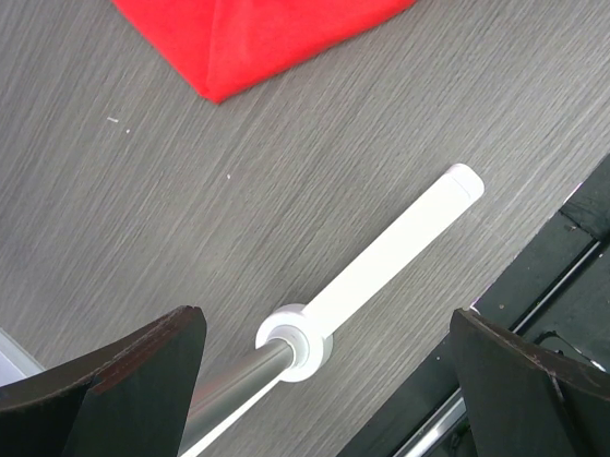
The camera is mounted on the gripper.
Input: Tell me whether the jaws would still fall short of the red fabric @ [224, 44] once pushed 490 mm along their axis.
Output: Nope
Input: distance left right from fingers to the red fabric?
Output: Left 77 mm
